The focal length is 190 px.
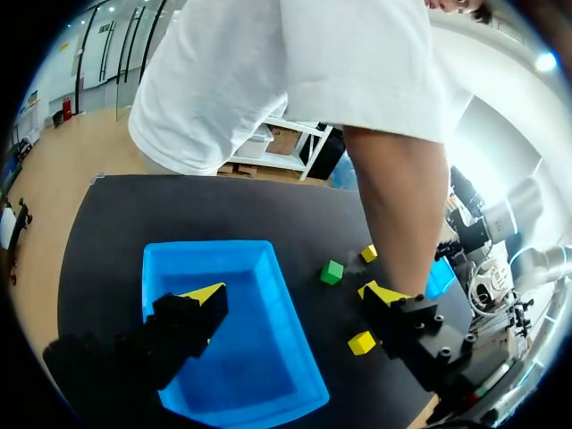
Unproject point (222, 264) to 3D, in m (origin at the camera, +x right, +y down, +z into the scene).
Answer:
(-0.103, 0.065, 0.248)

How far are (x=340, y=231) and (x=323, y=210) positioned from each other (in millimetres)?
71

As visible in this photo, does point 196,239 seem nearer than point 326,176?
Yes

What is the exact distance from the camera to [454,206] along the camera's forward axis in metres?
1.740

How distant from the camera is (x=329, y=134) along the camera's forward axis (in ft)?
5.348

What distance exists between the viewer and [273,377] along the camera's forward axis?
186 mm

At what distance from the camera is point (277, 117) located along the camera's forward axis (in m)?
1.328

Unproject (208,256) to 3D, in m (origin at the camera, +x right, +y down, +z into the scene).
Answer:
(-0.112, 0.049, 0.224)

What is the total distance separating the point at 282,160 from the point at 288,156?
11.6cm

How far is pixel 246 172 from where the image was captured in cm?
158.8

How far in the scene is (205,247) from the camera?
212 mm

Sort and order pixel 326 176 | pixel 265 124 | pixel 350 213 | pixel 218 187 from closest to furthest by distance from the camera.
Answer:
pixel 218 187, pixel 350 213, pixel 265 124, pixel 326 176

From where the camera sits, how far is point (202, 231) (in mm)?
295

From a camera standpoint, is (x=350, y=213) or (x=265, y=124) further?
(x=265, y=124)

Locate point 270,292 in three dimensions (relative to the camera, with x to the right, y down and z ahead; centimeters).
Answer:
(-3.3, 10.3, 24.4)

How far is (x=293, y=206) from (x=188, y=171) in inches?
10.26

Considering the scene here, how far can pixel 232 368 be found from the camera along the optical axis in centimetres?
17.6

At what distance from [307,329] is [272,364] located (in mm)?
80

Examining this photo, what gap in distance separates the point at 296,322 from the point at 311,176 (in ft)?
6.193

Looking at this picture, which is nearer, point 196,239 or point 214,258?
point 214,258

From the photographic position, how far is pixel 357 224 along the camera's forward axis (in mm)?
502

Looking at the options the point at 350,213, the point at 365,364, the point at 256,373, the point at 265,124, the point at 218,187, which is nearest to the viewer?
the point at 256,373

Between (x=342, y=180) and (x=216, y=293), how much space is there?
1928mm
